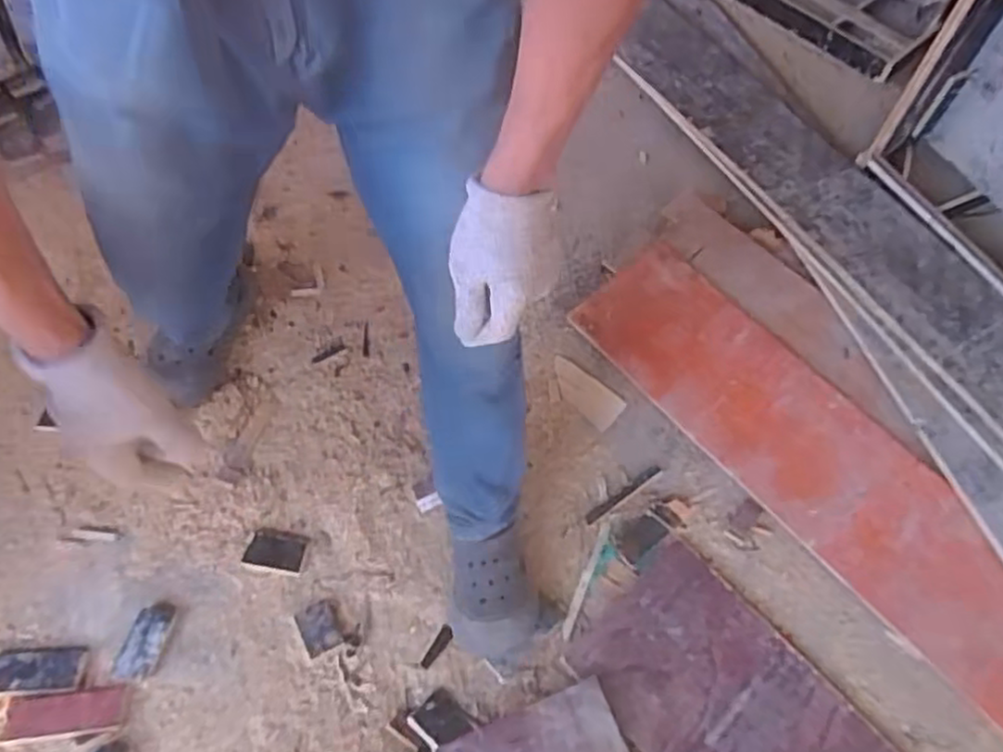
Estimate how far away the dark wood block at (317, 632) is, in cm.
100.9
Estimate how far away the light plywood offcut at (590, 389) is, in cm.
126.1
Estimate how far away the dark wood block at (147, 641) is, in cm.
97.3
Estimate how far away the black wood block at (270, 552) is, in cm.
105.5
